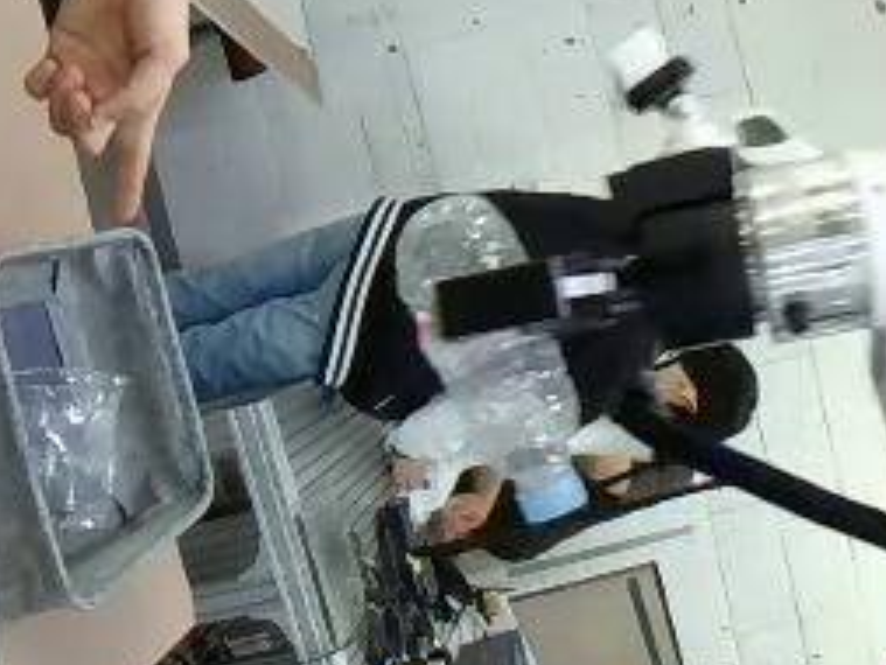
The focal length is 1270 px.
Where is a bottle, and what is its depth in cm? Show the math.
Pixel: (513, 393)
Edges: (444, 381), (547, 337)
Size in pixels = √((547 − 444)² + (381 − 337)²) = 112 px
Real size ≈ 5.2 cm
Depth = focal length × real size ÷ size in pixels = 1270 × 5.2 ÷ 112 = 59.0 cm
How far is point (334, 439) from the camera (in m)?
2.408
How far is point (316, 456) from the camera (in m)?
2.236
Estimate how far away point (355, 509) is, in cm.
238.0
